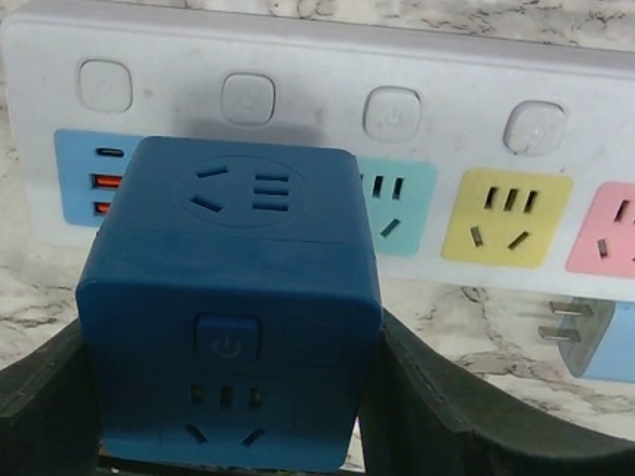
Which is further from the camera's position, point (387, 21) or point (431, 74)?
point (387, 21)

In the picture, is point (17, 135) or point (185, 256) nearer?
point (185, 256)

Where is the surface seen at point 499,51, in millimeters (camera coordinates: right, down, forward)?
(51, -53, 169)

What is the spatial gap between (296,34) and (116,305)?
93 millimetres

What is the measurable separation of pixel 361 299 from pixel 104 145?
10.4cm

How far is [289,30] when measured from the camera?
16.6 centimetres

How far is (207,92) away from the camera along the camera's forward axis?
166mm

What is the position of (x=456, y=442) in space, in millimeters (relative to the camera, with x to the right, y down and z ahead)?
(18, 27, 77)

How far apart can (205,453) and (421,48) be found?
4.78 inches

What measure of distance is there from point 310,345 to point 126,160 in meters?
0.10

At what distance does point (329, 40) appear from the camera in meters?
0.16

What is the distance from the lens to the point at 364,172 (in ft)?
0.59

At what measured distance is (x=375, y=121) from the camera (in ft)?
0.56

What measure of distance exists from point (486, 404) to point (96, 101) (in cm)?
13.7

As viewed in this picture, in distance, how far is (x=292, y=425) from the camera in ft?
0.43

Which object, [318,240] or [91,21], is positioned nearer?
[318,240]

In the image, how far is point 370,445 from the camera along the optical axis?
13.6 centimetres

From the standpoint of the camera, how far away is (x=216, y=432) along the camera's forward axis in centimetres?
13.1

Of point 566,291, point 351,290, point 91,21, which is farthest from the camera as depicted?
point 566,291

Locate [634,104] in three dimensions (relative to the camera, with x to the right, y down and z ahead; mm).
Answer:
(89, -38, 171)

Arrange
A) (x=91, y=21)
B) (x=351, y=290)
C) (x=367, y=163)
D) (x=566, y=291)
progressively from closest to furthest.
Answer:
(x=351, y=290)
(x=91, y=21)
(x=367, y=163)
(x=566, y=291)

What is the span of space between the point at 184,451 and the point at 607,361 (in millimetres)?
170

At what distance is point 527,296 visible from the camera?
245 millimetres
